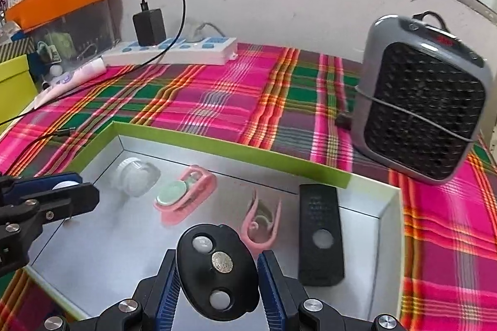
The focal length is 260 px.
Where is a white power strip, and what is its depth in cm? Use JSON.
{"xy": [173, 50], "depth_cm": 35.8}
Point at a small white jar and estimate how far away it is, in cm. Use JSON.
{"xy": [134, 176], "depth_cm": 18.2}
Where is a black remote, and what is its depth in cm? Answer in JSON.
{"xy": [320, 234], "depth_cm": 13.8}
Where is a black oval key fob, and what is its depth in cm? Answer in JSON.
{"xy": [216, 277], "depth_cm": 10.1}
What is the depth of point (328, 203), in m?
0.150
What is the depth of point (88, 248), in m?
0.171
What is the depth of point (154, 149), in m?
0.216
